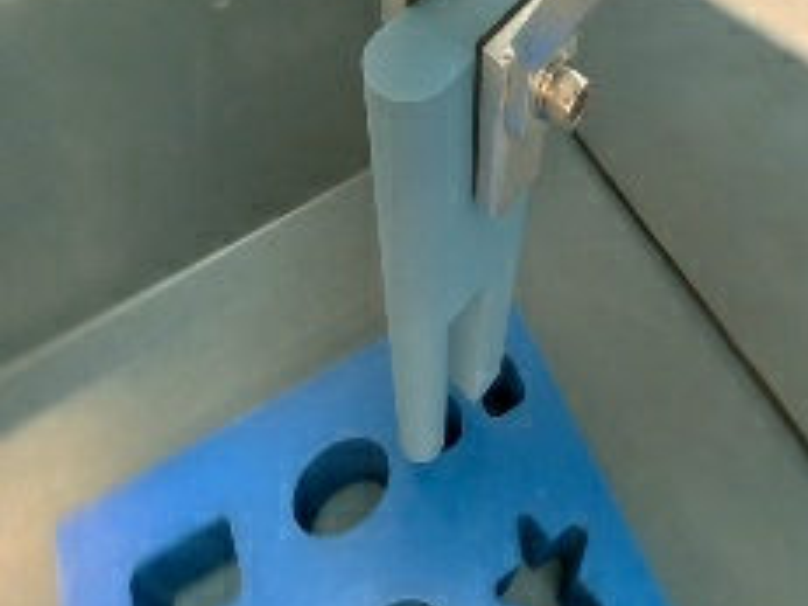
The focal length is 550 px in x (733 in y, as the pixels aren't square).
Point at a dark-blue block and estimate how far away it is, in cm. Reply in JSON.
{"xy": [519, 485], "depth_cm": 25.2}
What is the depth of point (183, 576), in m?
0.254
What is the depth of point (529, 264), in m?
0.366
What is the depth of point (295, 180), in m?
0.372
